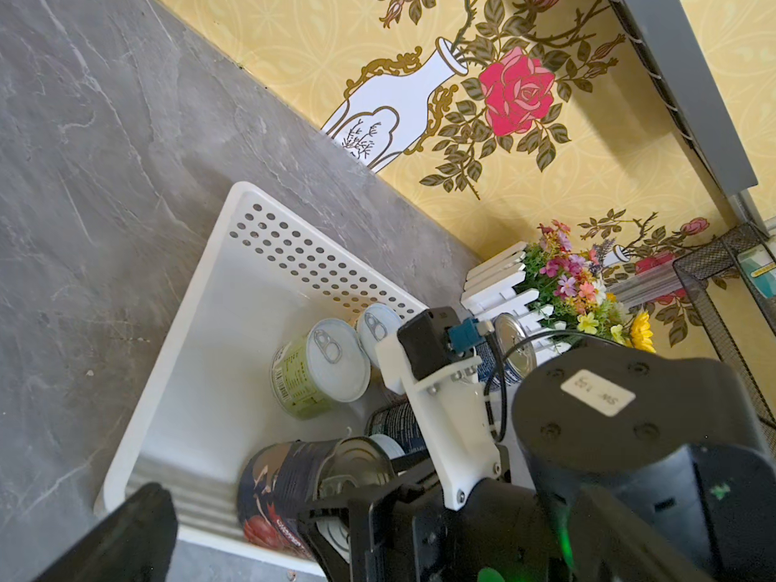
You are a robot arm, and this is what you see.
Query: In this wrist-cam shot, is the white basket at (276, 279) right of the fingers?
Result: No
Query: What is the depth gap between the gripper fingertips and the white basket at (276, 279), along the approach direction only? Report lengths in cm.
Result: 34.2
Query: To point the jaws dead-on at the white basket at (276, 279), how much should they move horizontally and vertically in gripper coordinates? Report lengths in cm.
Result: 9.6 left, 12.4 down
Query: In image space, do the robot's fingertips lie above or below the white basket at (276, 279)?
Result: Below
